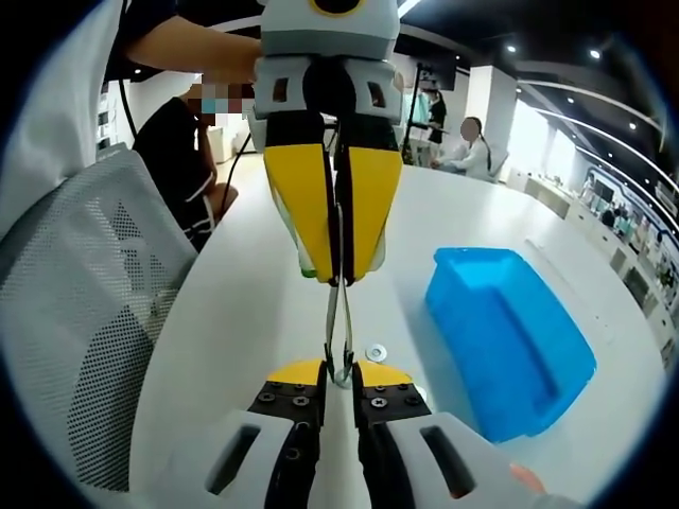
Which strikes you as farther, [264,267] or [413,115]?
[413,115]

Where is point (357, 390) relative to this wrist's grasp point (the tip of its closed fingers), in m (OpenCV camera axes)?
(0.002, -0.007, -0.043)

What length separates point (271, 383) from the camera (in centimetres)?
7.7

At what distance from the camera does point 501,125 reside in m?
2.727

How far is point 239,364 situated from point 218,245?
0.162 metres

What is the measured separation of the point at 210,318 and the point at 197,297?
32 millimetres

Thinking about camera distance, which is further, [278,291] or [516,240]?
[516,240]

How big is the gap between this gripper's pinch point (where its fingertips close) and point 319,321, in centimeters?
5.6

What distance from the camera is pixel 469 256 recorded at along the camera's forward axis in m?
0.187

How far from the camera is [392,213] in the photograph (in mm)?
354

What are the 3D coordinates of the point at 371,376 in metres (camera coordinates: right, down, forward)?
(0.013, 0.052, 0.090)

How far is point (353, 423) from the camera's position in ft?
0.368

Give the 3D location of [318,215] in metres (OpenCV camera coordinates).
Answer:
(-0.007, -0.014, 0.069)

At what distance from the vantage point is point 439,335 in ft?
0.564

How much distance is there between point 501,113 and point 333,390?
15.133 feet

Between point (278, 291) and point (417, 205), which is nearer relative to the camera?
point (278, 291)

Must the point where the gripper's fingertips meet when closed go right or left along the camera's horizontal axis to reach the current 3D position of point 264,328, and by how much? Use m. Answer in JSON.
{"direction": "left", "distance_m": 0.065}

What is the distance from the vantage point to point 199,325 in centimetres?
15.5

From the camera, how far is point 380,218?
7.3 centimetres

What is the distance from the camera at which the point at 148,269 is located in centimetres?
17.0

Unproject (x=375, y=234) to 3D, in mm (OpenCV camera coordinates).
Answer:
(11, -8, 72)

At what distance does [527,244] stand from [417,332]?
14.30 inches

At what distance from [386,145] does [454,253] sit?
0.455 ft

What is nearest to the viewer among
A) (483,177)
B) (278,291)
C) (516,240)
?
(278,291)

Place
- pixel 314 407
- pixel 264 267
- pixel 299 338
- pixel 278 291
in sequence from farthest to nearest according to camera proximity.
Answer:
pixel 264 267
pixel 278 291
pixel 299 338
pixel 314 407

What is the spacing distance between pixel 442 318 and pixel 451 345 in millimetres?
25

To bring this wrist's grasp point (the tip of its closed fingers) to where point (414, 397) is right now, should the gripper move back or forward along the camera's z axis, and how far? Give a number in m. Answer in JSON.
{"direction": "back", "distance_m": 0.056}
